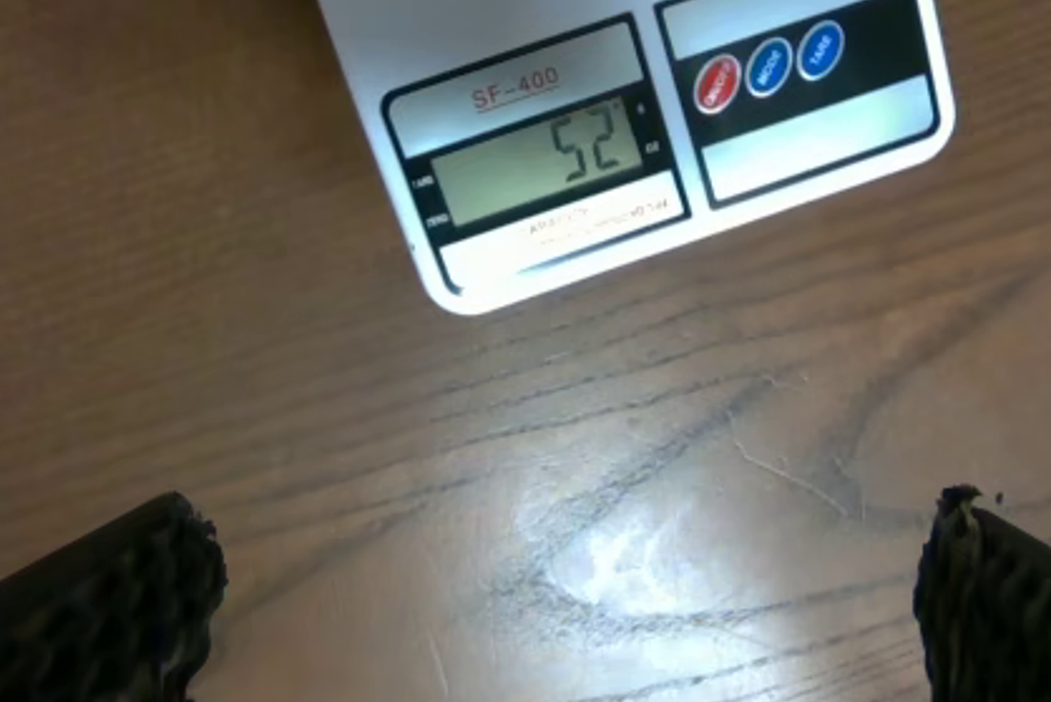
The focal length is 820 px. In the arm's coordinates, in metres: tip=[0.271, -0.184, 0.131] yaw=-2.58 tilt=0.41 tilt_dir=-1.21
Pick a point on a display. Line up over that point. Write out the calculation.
Display: at (574, 149)
Going straight down, the gripper lands at: (529, 357)
Gap right in the image ~ 0.011 m
Gap up in the image ~ 0.057 m
Image right, in the arm's axes = (cos(yaw), sin(yaw)) = (cos(-2.58), sin(-2.58)) = (-0.846, -0.533)
Image up, in the arm's axes = (-sin(yaw), cos(yaw)) = (0.533, -0.846)
Move = gap right * image right + gap up * image up = 0.011 * (-0.846, -0.533) + 0.057 * (0.533, -0.846) = (0.021, -0.054) m
New position = tip + move = (0.271, -0.184) + (0.021, -0.054) = (0.292, -0.238) m
Distance to move = sqrt(0.021**2 + (-0.054)**2) = 0.058 m
Lined up before the move (within 0.02 m)? 0.058 >= 0.02, so no
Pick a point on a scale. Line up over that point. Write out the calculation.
Scale: at (629, 3)
Going straight down, the gripper lands at: (529, 357)
Gap right in the image ~ 0.024 m
Gap up in the image ~ 0.094 m
Image right, in the arm's axes = (cos(yaw), sin(yaw)) = (cos(-2.58), sin(-2.58)) = (-0.846, -0.533)
Image up, in the arm's axes = (-sin(yaw), cos(yaw)) = (0.533, -0.846)
Move = gap right * image right + gap up * image up = 0.024 * (-0.846, -0.533) + 0.094 * (0.533, -0.846) = (0.030, -0.092) m
New position = tip + move = (0.271, -0.184) + (0.030, -0.092) = (0.301, -0.276) m
Distance to move = sqrt(0.030**2 + (-0.092)**2) = 0.097 m
Lined up before the move (within 0.02 m)? 0.097 >= 0.02, so no
